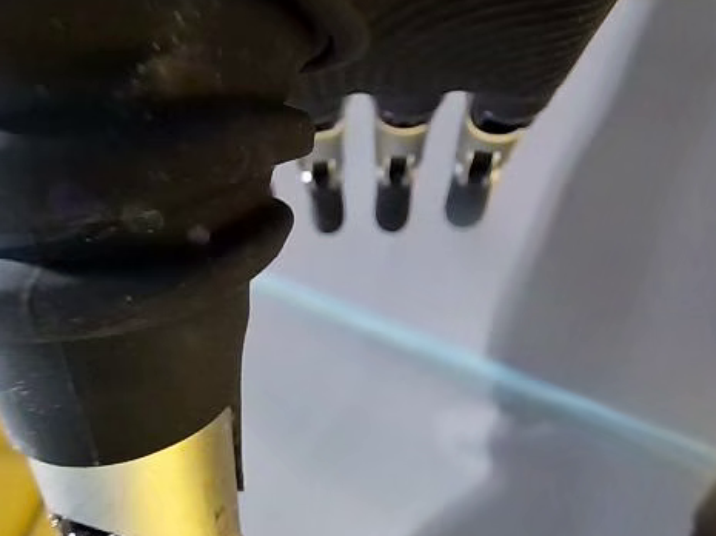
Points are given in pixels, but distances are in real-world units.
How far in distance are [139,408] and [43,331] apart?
2.3 cm

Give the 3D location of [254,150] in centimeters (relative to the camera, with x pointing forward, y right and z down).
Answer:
(6.2, -1.4, -1.6)

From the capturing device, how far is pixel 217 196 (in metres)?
0.064

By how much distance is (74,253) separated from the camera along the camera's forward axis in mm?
58

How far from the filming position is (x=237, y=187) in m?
0.067

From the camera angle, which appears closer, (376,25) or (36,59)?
(36,59)

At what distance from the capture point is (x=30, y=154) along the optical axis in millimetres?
50

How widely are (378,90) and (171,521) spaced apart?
0.317ft

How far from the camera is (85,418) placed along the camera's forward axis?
0.237 ft

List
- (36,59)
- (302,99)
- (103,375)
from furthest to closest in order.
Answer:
(302,99) → (103,375) → (36,59)

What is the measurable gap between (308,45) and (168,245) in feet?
0.112

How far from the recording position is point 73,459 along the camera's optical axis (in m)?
0.076

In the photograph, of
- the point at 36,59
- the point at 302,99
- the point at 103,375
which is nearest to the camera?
the point at 36,59

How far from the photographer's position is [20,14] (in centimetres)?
4.4

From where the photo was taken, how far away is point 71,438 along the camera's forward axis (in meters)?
0.074

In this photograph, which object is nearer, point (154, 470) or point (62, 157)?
point (62, 157)

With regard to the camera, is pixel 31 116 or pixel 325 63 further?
pixel 325 63

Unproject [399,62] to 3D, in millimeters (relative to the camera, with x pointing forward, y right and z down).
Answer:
(89, 8, -39)

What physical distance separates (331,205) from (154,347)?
11.0cm

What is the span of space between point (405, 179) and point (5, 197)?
138 millimetres

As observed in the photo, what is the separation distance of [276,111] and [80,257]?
0.033m

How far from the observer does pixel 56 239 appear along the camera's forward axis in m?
0.055

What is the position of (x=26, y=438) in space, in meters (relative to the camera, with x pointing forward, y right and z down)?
(0.074, -0.055, 0.028)
